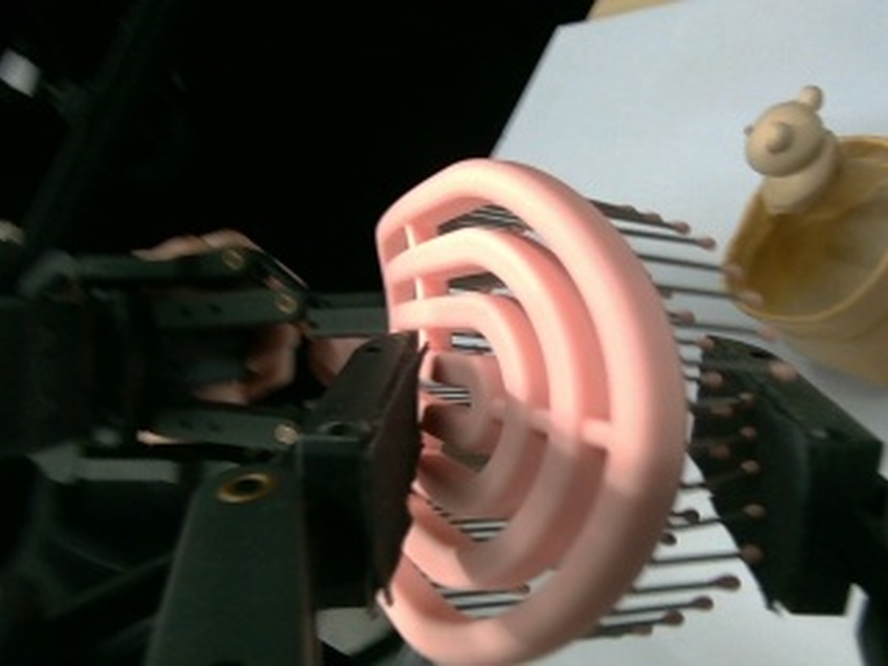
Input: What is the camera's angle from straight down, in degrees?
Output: 60 deg
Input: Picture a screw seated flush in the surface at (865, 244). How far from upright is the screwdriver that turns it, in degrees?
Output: 53 deg
